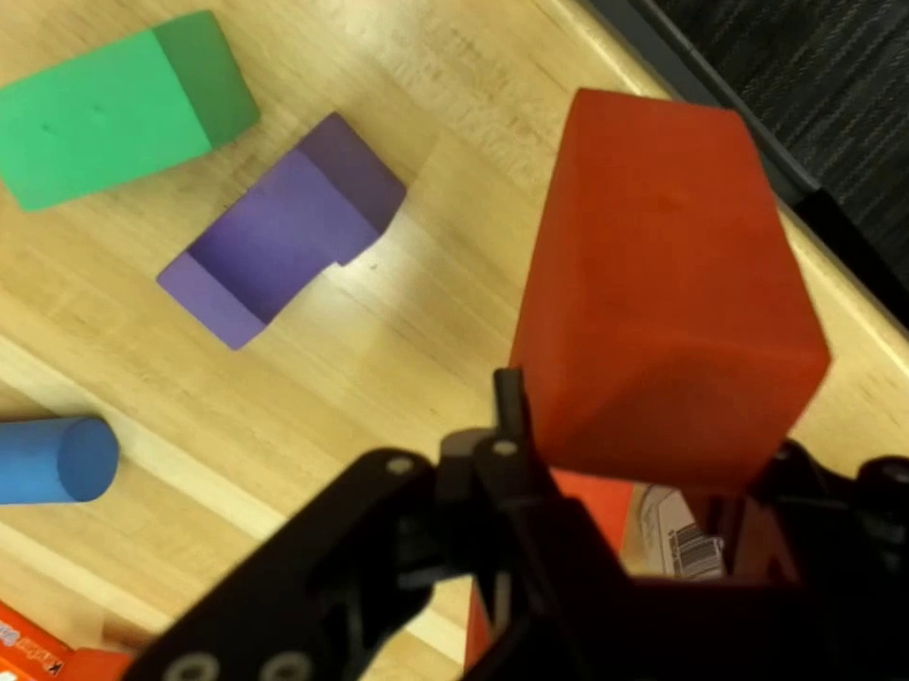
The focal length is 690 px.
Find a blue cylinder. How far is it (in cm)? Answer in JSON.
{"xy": [11, 461], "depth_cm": 29.5}
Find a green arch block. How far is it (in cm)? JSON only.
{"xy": [92, 123], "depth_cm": 20.6}
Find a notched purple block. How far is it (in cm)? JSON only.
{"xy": [287, 227], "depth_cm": 22.0}
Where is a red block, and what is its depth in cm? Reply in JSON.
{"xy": [675, 247], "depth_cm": 10.9}
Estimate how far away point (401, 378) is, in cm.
28.9
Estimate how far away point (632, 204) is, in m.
0.116
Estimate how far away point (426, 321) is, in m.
0.272
